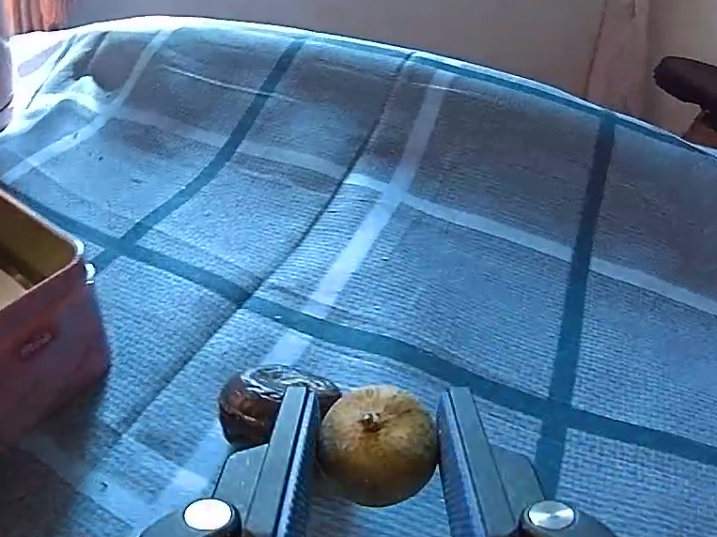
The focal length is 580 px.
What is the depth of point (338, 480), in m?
0.110
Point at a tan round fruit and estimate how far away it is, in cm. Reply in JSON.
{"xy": [378, 440], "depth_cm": 10.9}
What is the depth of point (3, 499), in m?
0.144
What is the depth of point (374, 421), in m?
0.111
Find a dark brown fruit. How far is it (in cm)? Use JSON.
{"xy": [253, 394], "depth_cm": 16.0}
